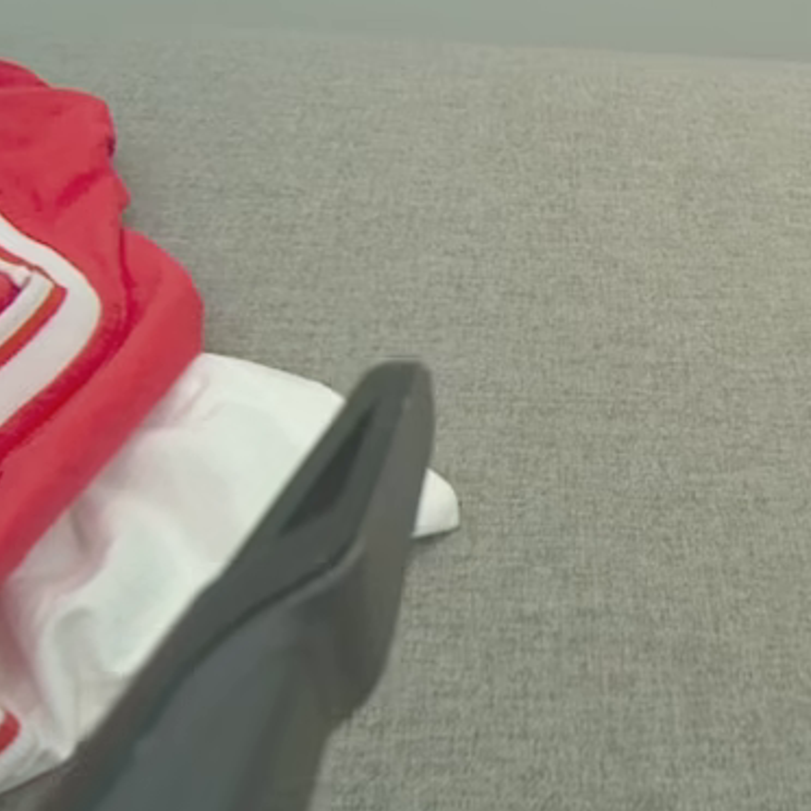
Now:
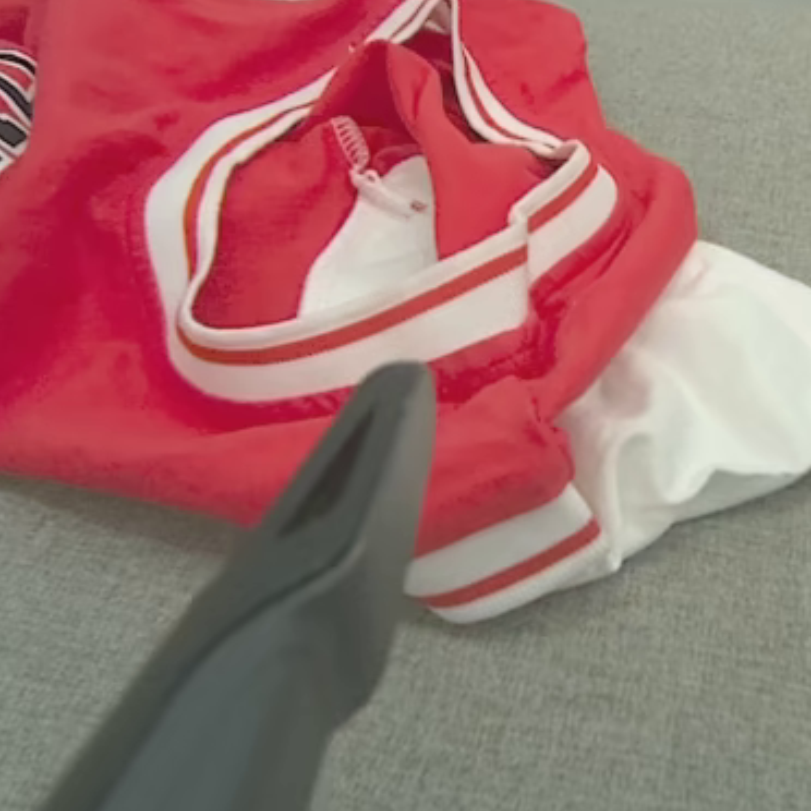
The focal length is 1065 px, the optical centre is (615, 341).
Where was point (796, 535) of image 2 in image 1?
hidden
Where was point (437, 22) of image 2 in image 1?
out of view
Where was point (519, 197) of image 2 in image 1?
out of view
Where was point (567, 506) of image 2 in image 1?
out of view
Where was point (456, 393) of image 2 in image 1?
out of view
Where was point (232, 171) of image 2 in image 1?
out of view
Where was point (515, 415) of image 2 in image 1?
out of view
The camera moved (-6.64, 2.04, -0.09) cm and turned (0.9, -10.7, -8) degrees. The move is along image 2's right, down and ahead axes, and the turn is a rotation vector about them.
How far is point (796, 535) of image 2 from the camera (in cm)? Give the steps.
Match in image 1: hidden, so can't triangulate
Estimated depth: about 20.3 cm
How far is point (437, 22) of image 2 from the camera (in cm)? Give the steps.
Match in image 1: out of view, so can't triangulate
Estimated depth: about 29.0 cm
